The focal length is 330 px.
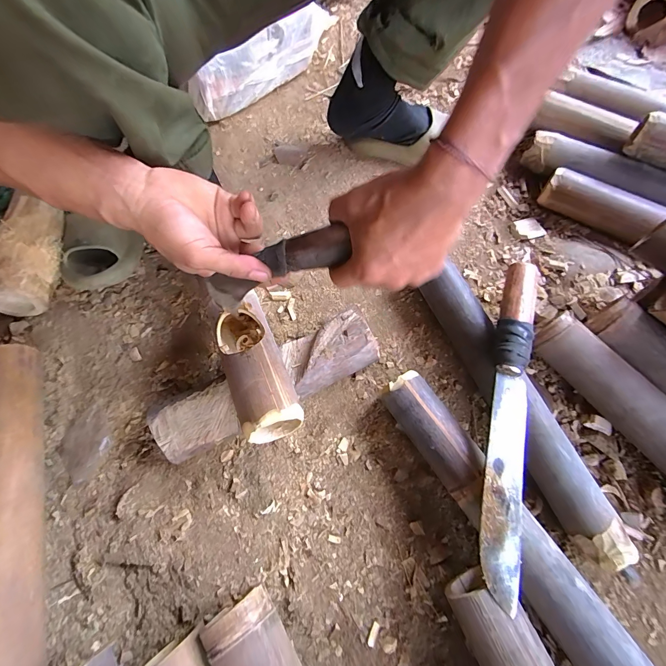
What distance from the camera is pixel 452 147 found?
0.204m

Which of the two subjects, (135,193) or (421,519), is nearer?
(135,193)

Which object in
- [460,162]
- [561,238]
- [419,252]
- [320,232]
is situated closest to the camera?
[460,162]

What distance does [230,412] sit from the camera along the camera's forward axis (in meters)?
0.388

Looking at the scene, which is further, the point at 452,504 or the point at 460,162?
the point at 452,504

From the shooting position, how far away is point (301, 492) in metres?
0.388

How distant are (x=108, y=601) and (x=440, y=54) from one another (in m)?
0.706

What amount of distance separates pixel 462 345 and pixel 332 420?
187mm

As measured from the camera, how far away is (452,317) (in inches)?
16.52

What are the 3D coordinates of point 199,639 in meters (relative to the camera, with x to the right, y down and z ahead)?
(-0.119, 0.273, 0.298)

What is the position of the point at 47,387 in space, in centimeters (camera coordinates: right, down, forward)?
(-36.7, 7.0, 43.0)

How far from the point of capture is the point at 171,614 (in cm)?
33.5

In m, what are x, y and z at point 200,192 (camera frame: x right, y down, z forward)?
(-0.116, -0.124, 0.294)

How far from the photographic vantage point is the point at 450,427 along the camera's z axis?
14.17 inches

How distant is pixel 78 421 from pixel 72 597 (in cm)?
18.6

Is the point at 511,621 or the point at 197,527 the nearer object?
the point at 511,621

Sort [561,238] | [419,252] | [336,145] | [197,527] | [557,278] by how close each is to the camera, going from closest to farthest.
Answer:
[419,252], [197,527], [557,278], [561,238], [336,145]

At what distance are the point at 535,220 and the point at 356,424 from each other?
0.425 meters

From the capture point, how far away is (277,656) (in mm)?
287

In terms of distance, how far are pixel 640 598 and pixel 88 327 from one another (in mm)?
722

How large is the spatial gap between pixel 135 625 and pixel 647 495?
56.4 cm

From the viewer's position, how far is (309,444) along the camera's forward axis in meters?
0.402

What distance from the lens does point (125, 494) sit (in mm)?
377
